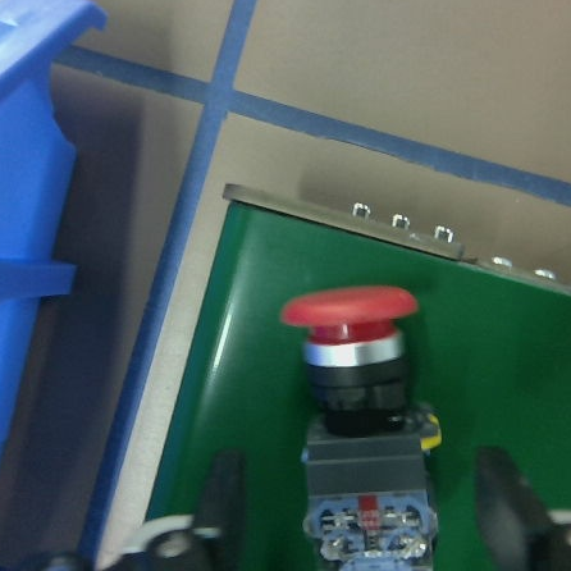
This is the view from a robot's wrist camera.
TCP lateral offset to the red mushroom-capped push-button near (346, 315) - left 2 millimeters
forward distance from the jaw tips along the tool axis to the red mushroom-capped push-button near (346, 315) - 20 millimeters
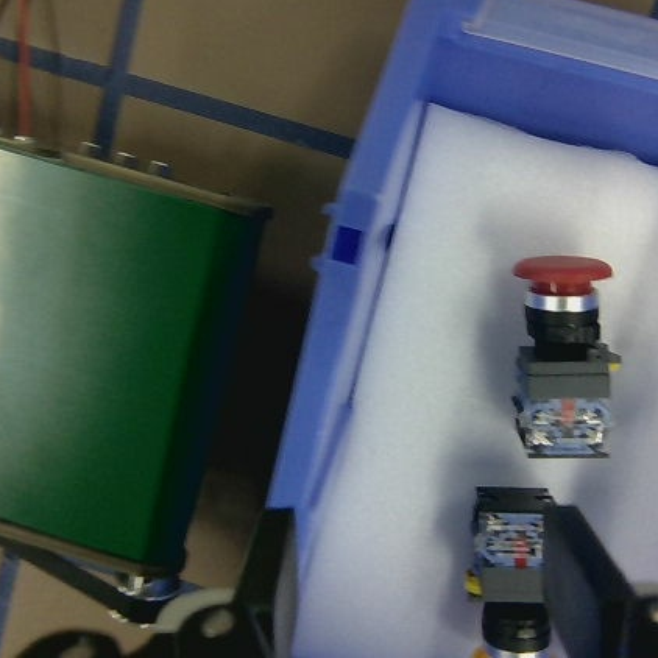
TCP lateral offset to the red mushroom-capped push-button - right 60 millimeters
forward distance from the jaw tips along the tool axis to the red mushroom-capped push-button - 124 millimeters
